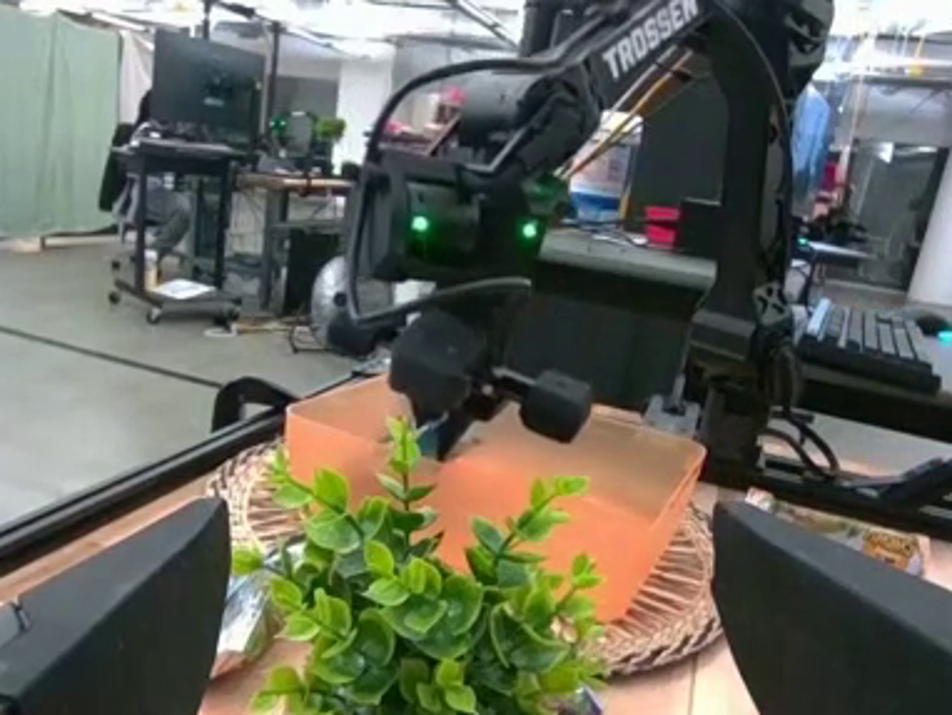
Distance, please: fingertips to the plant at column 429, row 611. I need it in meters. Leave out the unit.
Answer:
0.119
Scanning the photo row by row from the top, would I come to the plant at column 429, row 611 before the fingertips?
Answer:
no
